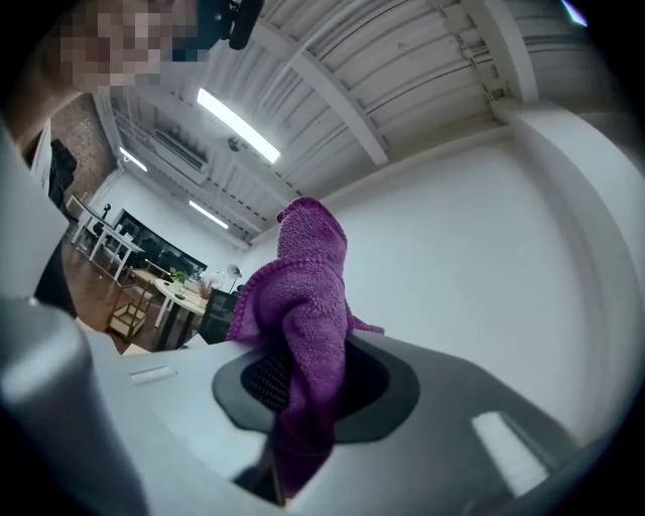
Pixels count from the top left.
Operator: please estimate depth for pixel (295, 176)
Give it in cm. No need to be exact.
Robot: 225 cm
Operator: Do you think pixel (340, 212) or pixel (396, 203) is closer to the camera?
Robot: pixel (396, 203)
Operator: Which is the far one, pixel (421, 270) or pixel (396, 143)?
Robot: pixel (396, 143)
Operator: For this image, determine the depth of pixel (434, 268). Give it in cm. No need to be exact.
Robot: 73 cm
